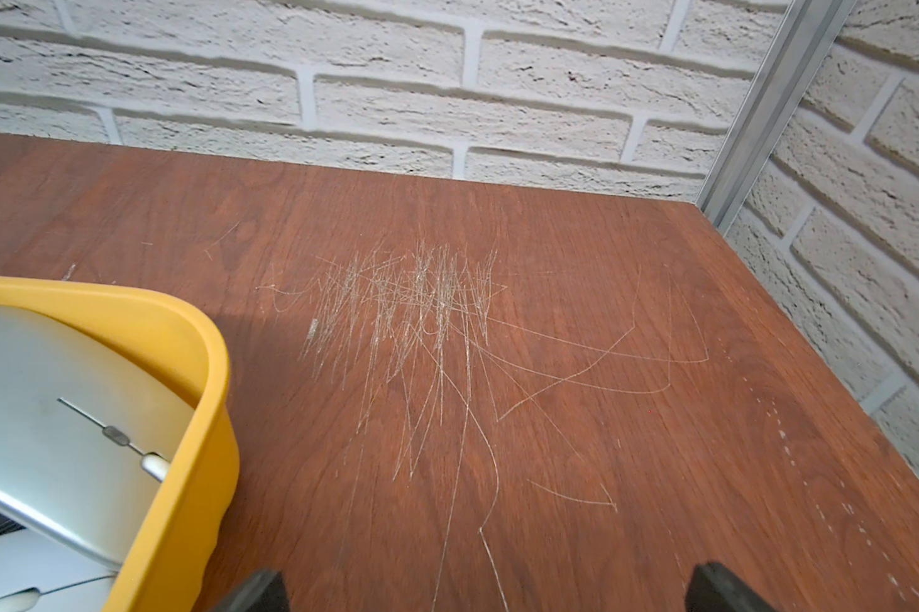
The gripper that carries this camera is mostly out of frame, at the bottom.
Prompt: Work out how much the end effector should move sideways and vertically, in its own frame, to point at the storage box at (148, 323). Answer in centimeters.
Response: left by 13.2; up by 2.4

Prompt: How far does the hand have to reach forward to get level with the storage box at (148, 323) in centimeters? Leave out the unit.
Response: 8.5

